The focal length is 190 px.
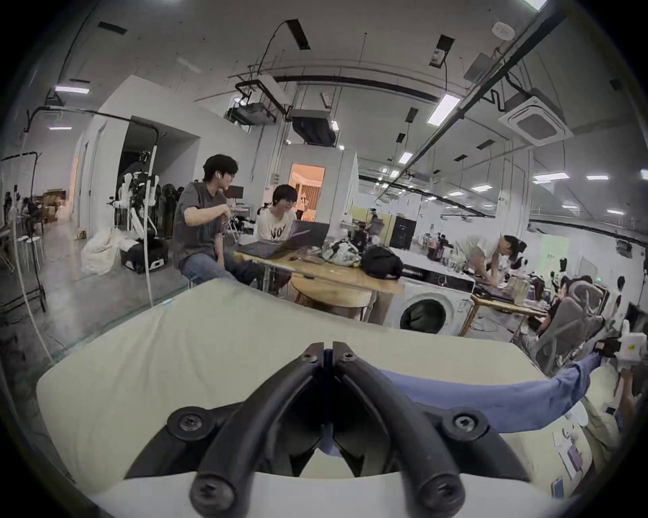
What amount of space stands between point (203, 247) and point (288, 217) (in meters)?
0.775

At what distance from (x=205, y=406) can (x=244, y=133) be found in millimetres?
6141

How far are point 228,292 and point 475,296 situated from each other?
1.573 metres

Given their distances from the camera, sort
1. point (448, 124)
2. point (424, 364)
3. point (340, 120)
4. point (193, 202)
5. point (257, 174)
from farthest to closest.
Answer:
point (340, 120), point (257, 174), point (448, 124), point (193, 202), point (424, 364)

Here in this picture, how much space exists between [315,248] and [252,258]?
0.438m

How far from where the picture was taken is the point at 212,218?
1.077m

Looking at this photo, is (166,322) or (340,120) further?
(340,120)

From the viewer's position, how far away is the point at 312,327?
78.9 cm

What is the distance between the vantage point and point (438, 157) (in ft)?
22.408

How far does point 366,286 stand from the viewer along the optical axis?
0.970 meters

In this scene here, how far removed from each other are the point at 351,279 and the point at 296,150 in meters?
5.833

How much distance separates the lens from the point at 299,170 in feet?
19.062

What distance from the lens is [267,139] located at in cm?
493.2

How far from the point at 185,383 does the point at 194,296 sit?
482mm

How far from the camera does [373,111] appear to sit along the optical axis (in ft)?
17.719

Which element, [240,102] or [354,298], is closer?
[354,298]

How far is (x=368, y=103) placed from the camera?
4981mm

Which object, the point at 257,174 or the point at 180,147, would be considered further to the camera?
the point at 257,174

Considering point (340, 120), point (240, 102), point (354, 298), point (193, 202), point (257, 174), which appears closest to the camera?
point (193, 202)

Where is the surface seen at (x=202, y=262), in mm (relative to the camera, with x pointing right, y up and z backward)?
(-786, -21, -1087)

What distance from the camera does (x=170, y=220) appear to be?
3.189 metres

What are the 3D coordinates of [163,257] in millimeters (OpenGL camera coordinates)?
(-2074, 32, -1922)

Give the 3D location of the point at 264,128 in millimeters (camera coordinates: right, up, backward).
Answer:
(-1824, 4005, -4815)
